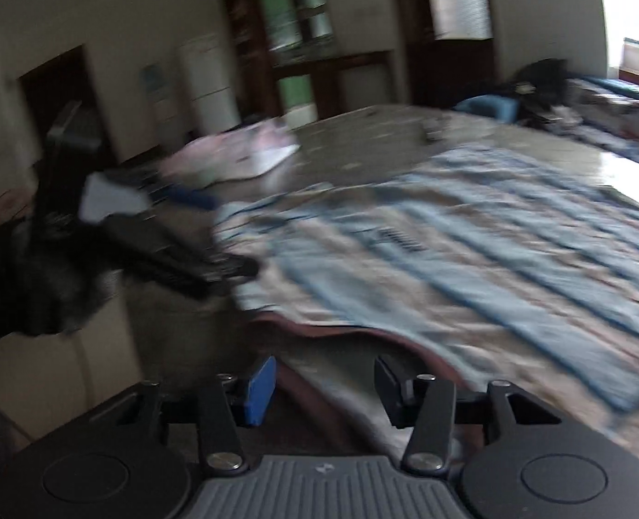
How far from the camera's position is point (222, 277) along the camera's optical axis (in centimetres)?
21.6

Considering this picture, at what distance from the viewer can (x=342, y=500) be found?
0.044 metres

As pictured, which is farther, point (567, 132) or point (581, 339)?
point (567, 132)

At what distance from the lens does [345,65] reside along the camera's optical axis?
2.428 meters

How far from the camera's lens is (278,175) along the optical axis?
1.611 feet

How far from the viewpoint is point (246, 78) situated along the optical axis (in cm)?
440.1

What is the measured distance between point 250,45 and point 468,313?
16.160 ft

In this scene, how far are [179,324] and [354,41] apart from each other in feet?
10.245

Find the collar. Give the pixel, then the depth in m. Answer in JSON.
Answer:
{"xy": [325, 328], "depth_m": 0.210}

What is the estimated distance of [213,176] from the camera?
0.517m

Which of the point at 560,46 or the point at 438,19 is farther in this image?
the point at 438,19

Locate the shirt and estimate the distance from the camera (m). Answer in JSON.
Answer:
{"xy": [486, 236], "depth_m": 0.277}

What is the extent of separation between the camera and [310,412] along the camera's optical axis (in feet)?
0.567

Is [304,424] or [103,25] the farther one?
[103,25]

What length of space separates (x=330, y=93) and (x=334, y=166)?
303.5 centimetres

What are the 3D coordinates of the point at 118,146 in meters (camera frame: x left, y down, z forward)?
(2.771, -1.600, 3.950)

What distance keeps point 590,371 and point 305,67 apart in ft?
9.712

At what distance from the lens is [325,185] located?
429mm

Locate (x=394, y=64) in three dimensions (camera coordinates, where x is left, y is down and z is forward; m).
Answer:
(-0.605, -1.608, 2.430)
